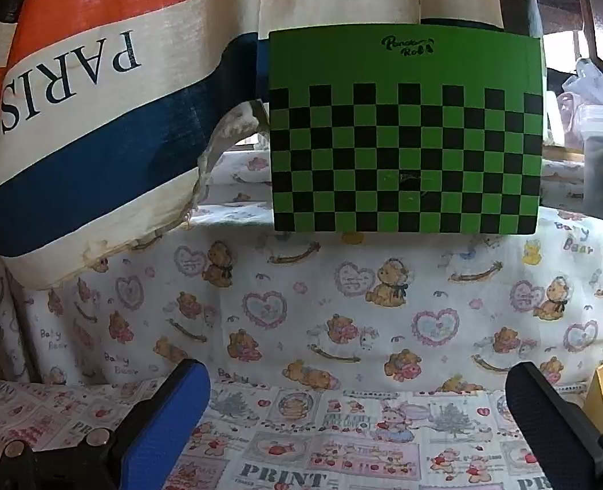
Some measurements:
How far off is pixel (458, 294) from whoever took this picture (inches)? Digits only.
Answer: 9.2
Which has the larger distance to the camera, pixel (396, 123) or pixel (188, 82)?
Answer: pixel (188, 82)
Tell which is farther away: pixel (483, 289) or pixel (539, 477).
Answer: pixel (483, 289)
